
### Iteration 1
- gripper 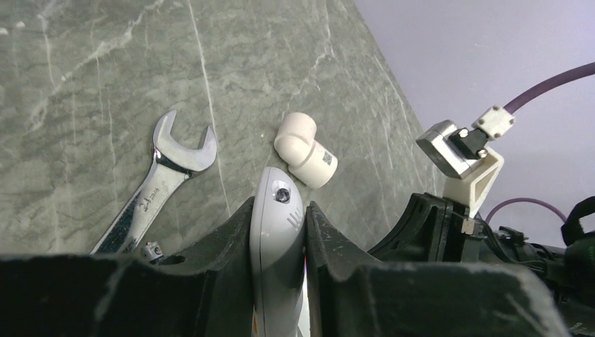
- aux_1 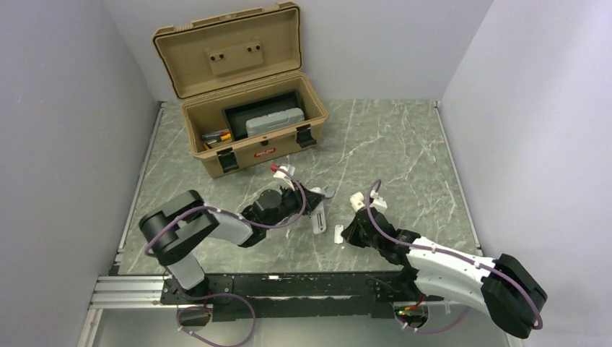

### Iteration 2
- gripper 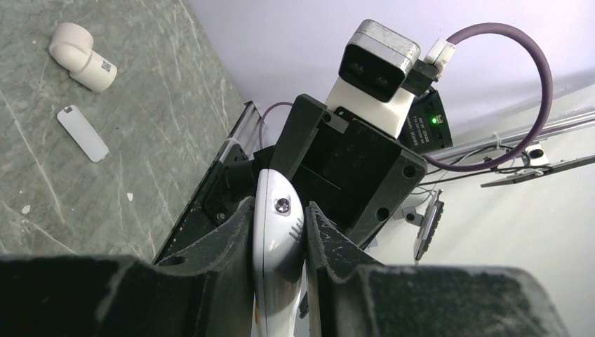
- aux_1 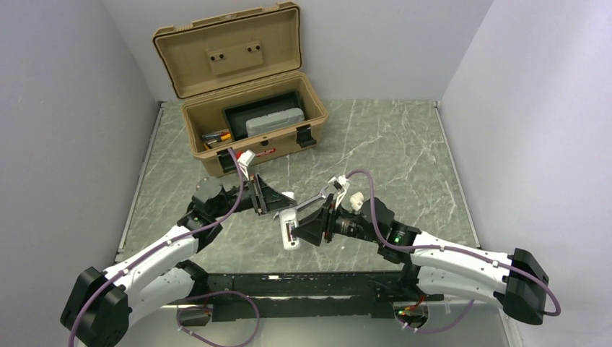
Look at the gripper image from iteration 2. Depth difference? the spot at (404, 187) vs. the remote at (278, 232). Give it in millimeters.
Estimated 93 millimetres.

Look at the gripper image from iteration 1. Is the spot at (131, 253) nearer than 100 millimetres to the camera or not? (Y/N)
N.

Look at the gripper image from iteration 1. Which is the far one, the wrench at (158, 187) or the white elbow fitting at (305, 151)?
The white elbow fitting, by depth.

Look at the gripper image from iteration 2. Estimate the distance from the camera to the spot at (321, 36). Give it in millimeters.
Roughly 662 millimetres.

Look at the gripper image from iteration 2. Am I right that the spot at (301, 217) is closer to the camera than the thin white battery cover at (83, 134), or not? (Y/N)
Y.

